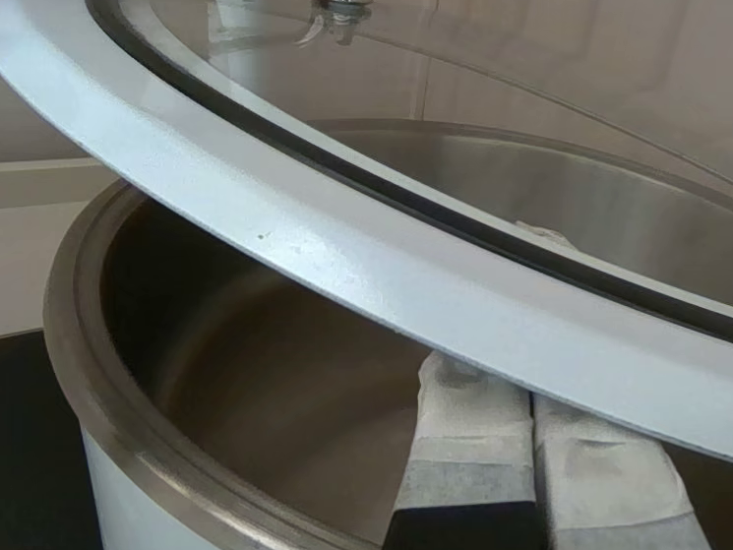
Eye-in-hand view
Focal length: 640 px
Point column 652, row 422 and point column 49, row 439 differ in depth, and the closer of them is point column 652, row 422.
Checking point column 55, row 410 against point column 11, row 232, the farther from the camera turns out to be point column 11, row 232.
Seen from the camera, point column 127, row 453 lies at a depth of 13.3 cm.
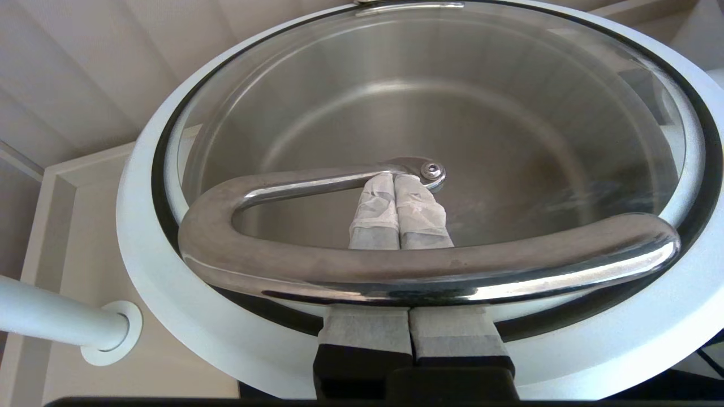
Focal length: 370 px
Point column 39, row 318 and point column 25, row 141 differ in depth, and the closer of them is point column 39, row 318.
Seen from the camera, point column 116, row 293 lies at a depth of 35.2 cm.
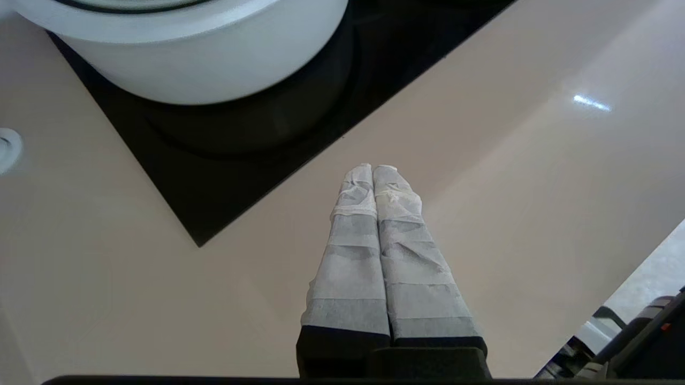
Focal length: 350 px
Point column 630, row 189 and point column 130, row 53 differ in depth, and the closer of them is point column 130, row 53.
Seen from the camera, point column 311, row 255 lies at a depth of 31.8 cm.
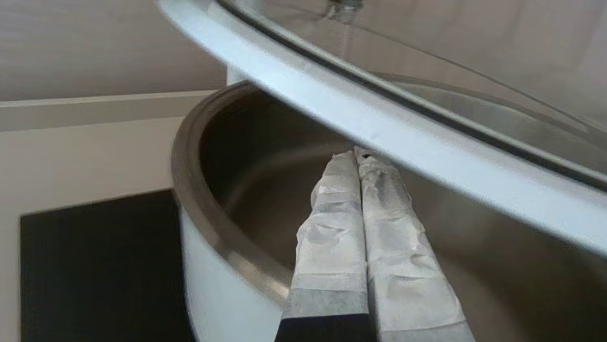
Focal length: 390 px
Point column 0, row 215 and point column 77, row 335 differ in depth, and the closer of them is point column 77, row 335.
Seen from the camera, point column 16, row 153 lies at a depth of 39.5 cm.
